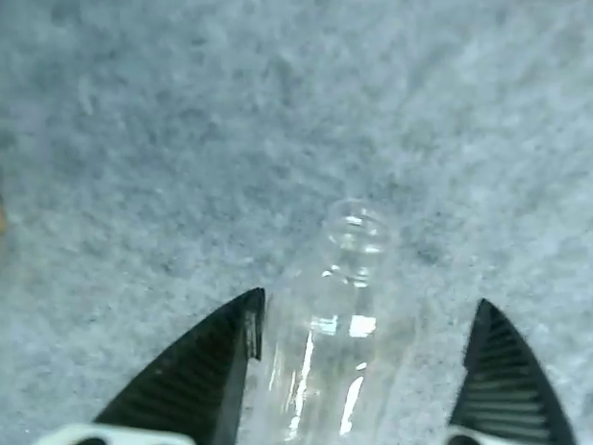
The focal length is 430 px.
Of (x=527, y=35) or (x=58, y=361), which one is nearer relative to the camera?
(x=527, y=35)

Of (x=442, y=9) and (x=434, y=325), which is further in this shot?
(x=434, y=325)

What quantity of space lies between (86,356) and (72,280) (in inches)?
1.34

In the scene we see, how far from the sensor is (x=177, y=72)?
0.365 feet

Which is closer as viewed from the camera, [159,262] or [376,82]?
[376,82]

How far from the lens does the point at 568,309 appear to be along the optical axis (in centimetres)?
13.4

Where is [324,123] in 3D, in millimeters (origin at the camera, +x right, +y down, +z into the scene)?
(7, -26, 114)

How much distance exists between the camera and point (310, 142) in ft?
0.38

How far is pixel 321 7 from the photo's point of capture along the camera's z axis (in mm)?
101

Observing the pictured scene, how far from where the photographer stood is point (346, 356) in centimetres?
14.2

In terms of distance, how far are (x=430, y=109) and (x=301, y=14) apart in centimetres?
3.9

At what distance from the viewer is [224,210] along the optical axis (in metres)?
0.13

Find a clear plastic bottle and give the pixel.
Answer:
[341, 329]

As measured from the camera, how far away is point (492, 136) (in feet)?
0.37

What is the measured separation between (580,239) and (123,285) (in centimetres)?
14.1

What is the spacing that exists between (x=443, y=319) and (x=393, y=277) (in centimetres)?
2.4

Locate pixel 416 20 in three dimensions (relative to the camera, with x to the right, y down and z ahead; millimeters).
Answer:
(28, -47, 101)

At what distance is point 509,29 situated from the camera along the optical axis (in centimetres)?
10.0
